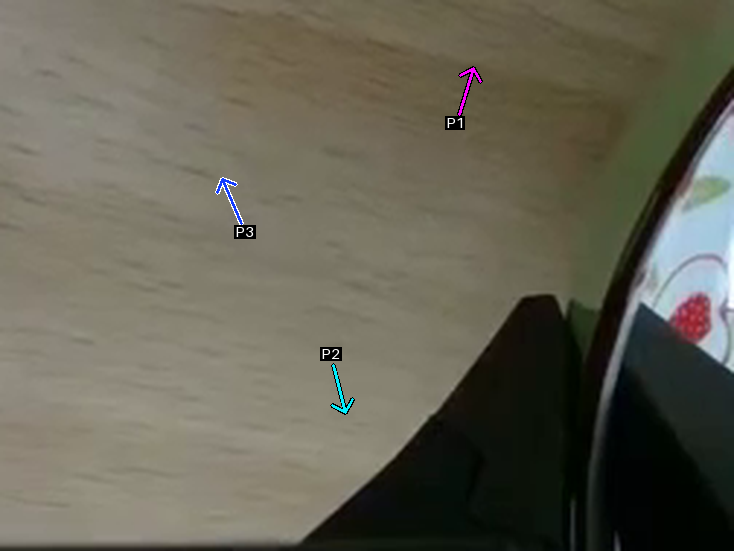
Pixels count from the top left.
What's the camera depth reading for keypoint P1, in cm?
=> ~12.5 cm
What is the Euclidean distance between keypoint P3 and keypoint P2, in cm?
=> ~4.0 cm
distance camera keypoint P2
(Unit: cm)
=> ~14.2 cm
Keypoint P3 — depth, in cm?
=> ~12.6 cm
